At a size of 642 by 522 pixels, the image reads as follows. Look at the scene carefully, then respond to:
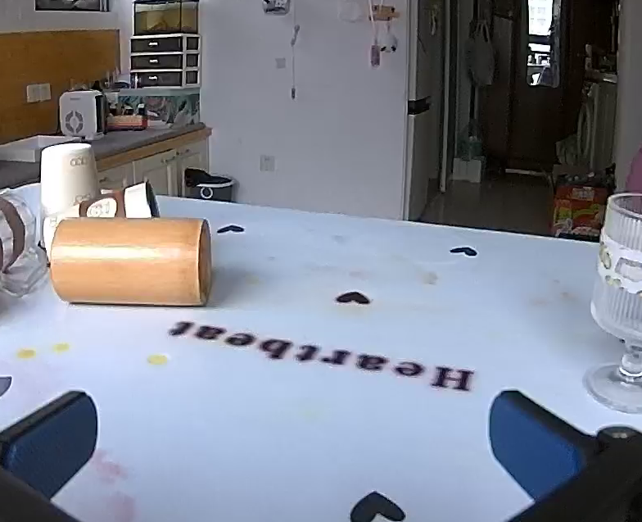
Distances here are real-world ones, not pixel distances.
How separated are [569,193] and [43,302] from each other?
8.864 ft

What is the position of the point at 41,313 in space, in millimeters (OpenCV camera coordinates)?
(-219, 42, 441)

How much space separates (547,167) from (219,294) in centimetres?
412.8

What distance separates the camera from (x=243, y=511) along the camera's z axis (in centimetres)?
25.6

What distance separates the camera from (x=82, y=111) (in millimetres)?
2629

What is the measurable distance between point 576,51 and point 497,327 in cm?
427.4

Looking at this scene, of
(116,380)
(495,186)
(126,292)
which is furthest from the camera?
(495,186)

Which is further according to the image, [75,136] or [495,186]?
[495,186]

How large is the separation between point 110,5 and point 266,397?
332.1 cm

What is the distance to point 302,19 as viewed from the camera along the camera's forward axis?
2.816 metres

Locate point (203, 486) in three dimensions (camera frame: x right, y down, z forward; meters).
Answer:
(-0.055, 0.107, 0.271)

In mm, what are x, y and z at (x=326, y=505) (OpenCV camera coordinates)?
(3, 111, 262)

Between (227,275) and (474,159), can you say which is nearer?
(227,275)

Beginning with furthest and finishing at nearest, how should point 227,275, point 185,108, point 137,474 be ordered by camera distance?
point 185,108 → point 227,275 → point 137,474

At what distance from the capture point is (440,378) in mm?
371

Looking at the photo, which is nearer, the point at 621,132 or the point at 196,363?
the point at 196,363

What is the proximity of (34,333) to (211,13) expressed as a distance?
2.884 m

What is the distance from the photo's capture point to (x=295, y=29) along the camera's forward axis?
284.1 centimetres

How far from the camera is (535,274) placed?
0.539 m

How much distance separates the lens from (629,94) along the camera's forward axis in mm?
2430

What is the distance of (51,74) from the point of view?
105.56 inches

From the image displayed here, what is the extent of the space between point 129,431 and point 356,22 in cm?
273.6

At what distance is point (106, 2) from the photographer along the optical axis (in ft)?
10.041
